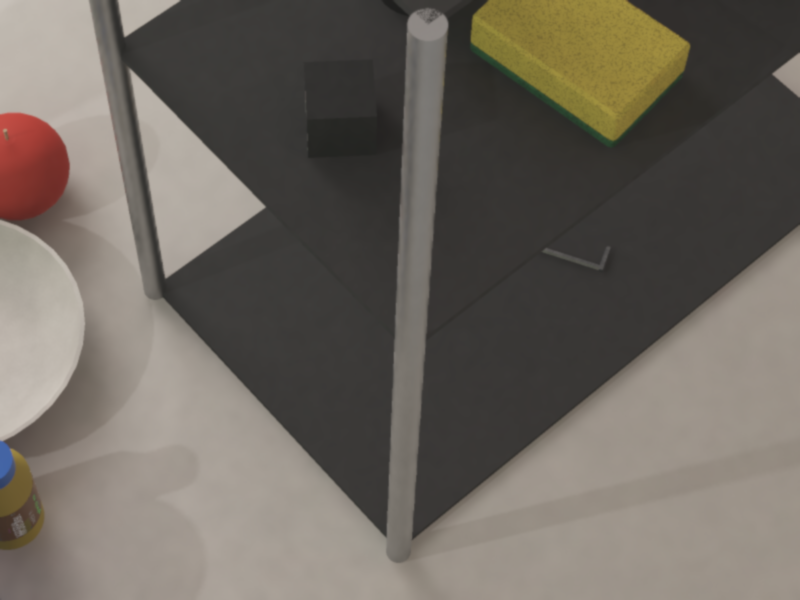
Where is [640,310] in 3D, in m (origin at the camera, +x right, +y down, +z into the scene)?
(0.164, 0.007, 1.337)

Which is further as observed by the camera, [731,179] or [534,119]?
[731,179]

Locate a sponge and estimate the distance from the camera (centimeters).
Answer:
(583, 58), 106.2 centimeters

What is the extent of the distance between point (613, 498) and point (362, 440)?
16.8 cm

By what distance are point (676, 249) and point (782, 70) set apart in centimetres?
18.1

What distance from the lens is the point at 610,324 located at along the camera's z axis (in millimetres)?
1331

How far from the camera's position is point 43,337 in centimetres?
131.2

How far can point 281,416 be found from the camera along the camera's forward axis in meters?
1.293

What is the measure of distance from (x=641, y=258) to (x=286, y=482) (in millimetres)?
295

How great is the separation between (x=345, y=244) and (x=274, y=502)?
0.286m

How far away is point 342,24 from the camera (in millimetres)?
1108

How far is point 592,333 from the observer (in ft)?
4.356

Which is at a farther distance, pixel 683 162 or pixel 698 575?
pixel 683 162

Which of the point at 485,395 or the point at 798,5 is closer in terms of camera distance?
the point at 798,5

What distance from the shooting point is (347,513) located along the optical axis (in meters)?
1.266

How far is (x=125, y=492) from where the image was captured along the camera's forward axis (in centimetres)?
126.9

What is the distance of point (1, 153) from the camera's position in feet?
4.310

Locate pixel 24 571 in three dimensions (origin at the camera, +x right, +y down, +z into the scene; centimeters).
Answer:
(-23.8, 17.2, 124.2)
